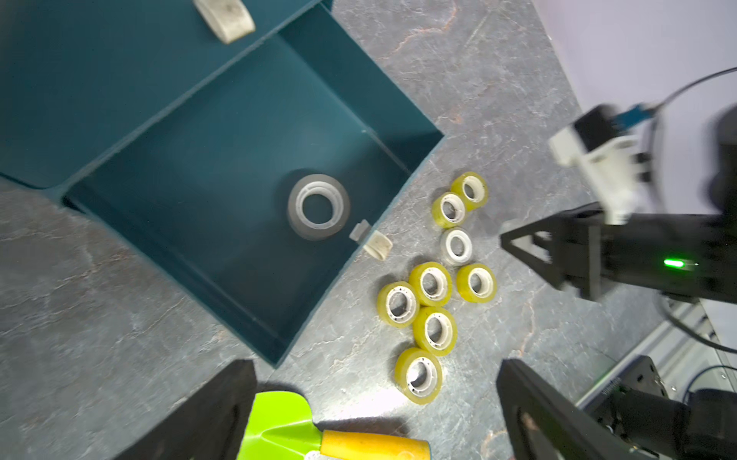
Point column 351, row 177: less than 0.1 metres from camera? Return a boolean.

false

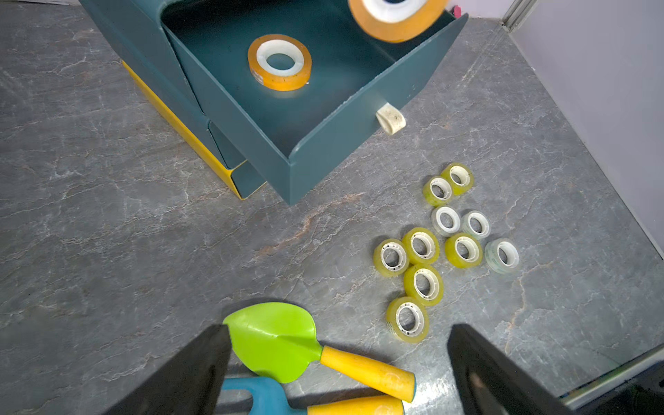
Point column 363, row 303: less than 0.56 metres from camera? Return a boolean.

true

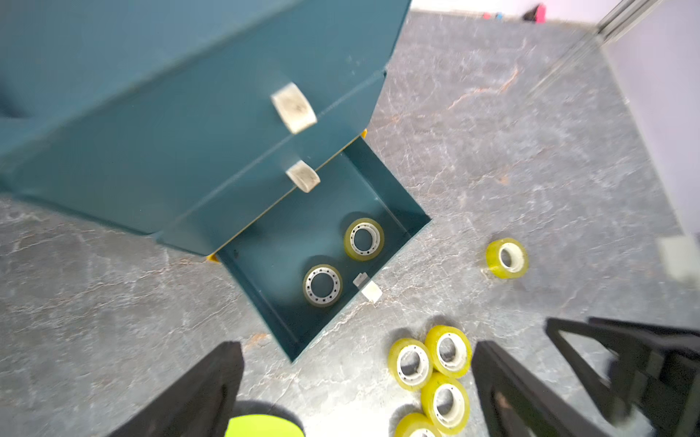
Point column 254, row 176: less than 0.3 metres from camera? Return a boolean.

true

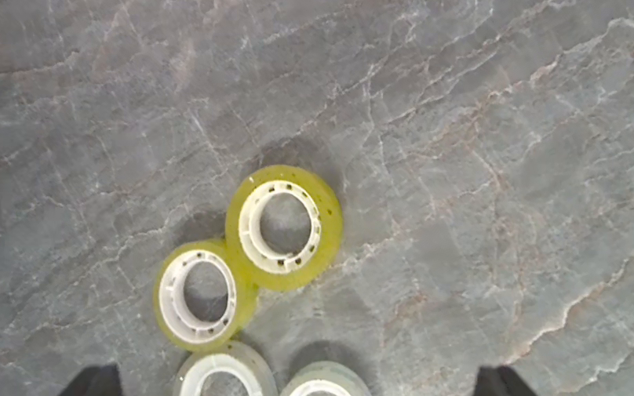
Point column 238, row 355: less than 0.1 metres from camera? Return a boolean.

false

